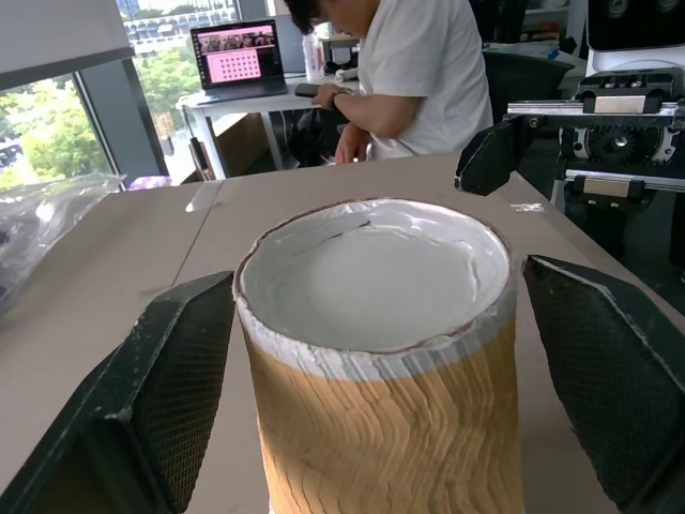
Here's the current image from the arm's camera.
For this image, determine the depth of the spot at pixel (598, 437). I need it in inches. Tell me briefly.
Measured from the camera, the spot at pixel (598, 437) is 2.8 in away.
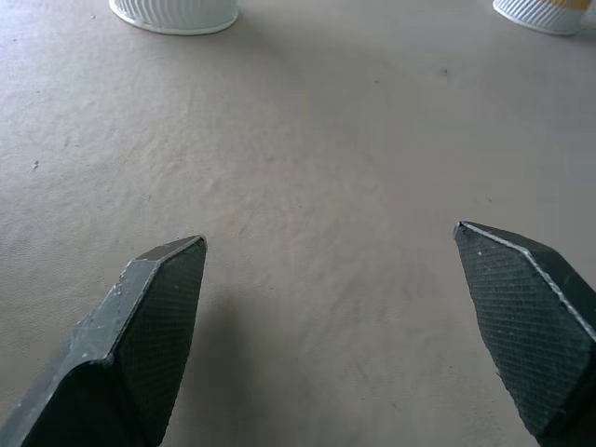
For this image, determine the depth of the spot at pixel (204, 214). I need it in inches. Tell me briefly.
Measured from the camera, the spot at pixel (204, 214) is 5.0 in away.
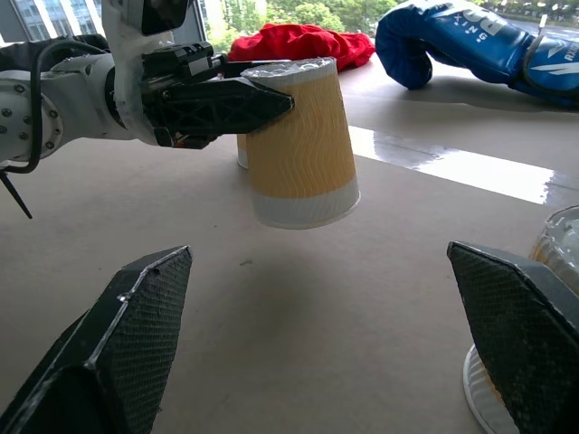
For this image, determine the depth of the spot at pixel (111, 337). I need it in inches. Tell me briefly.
Measured from the camera, the spot at pixel (111, 337) is 2.4 in away.
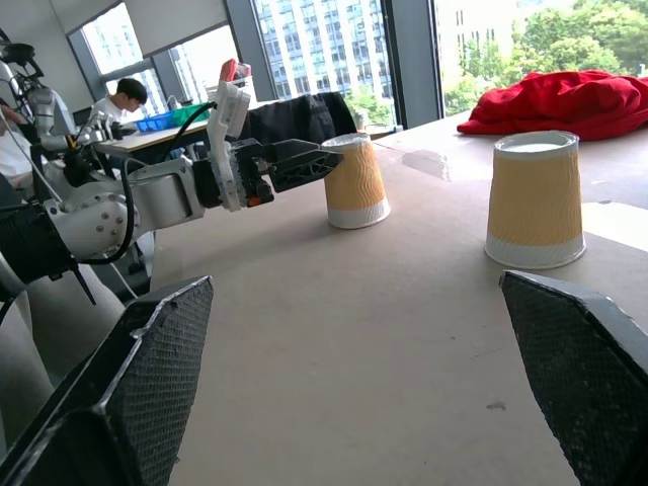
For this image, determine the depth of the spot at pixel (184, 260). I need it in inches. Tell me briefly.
Measured from the camera, the spot at pixel (184, 260) is 18.1 in away.
